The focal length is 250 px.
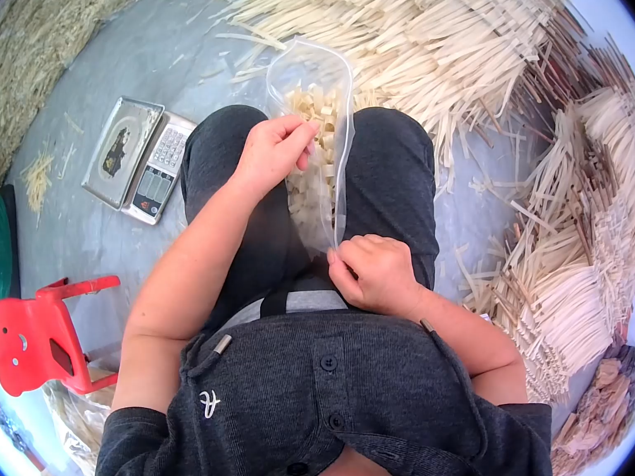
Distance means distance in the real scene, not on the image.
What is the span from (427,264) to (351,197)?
149mm

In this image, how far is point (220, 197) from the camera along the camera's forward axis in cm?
25.9

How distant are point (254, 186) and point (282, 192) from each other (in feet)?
0.368

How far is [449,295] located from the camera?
2.508 ft

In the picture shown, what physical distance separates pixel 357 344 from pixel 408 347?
0.139 feet

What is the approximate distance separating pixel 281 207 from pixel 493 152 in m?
0.869

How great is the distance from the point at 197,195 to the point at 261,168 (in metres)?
0.123

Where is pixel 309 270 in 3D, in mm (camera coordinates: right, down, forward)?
(-12, 50, 386)

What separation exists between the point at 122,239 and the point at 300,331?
0.799 m

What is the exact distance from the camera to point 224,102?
0.697m

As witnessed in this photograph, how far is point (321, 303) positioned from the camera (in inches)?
11.85

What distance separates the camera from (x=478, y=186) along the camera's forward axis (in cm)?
75.3

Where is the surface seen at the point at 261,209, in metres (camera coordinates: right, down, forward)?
(-0.081, -0.041, 0.356)

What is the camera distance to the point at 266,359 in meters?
0.169

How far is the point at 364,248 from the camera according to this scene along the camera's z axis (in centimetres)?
27.2

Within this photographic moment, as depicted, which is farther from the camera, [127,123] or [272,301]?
[127,123]

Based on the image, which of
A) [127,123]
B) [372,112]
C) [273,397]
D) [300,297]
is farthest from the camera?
[127,123]

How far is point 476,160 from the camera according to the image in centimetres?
74.7

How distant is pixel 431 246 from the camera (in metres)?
0.346

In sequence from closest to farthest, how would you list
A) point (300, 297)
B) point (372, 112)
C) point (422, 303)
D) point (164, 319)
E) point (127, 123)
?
1. point (164, 319)
2. point (422, 303)
3. point (300, 297)
4. point (372, 112)
5. point (127, 123)

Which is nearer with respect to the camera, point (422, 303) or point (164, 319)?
point (164, 319)

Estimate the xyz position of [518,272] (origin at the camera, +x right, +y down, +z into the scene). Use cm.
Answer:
(69.4, 12.1, 66.4)

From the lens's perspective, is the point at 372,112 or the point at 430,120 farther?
the point at 430,120
